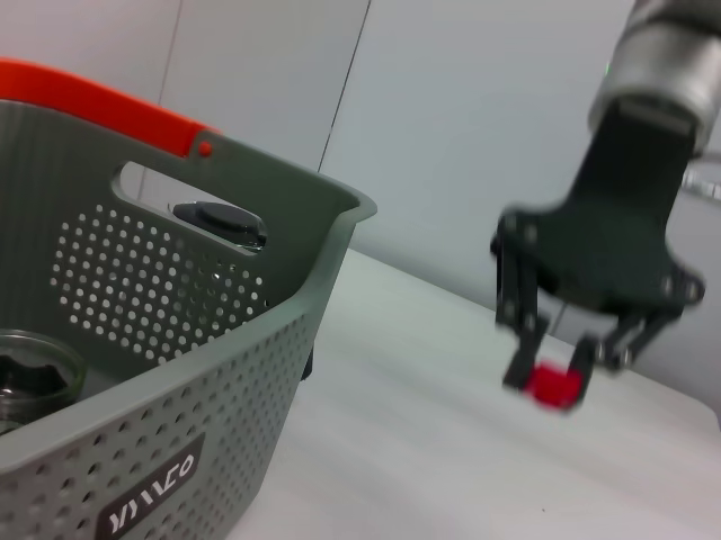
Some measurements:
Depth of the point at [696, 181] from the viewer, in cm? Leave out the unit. 83.3
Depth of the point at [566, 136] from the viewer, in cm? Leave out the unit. 87.3
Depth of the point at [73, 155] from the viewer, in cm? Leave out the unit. 44.1
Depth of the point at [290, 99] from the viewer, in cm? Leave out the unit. 83.3
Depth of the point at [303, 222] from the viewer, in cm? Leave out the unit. 39.8
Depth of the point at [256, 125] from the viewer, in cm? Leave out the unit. 78.2
